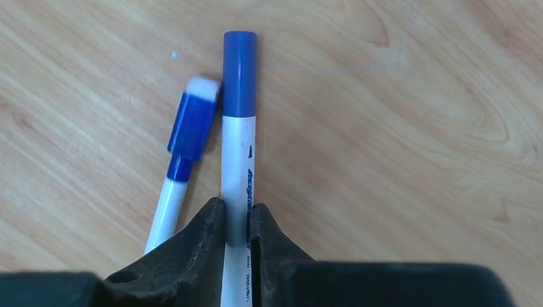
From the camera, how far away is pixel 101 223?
0.15m

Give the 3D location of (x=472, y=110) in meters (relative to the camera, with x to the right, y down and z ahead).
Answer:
(0.078, -0.017, 0.148)

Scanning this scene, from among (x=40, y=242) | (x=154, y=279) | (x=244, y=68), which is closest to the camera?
(x=154, y=279)

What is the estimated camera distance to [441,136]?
14.9 centimetres

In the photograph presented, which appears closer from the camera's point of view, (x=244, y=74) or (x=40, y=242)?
(x=244, y=74)

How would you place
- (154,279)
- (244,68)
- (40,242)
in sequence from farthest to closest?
1. (40,242)
2. (244,68)
3. (154,279)

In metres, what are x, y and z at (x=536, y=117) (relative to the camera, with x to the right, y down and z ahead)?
(0.104, -0.014, 0.150)

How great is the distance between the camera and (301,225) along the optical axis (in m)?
0.15

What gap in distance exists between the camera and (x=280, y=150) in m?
0.15

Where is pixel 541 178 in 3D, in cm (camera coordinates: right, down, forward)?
(11.0, 1.0, 15.5)

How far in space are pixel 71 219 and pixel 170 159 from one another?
0.163ft

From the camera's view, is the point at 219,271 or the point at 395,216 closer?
the point at 219,271

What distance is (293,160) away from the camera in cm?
14.8

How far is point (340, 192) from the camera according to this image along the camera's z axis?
15.2 cm

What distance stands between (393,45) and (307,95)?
0.04 meters

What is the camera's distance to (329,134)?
0.15 m

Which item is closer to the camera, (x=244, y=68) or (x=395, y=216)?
(x=244, y=68)

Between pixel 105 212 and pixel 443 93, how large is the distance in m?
0.14

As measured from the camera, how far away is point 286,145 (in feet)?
0.48

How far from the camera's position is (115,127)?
0.468 feet

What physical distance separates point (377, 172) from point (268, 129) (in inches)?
1.88

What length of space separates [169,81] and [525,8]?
136 mm

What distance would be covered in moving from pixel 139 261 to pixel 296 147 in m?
0.08
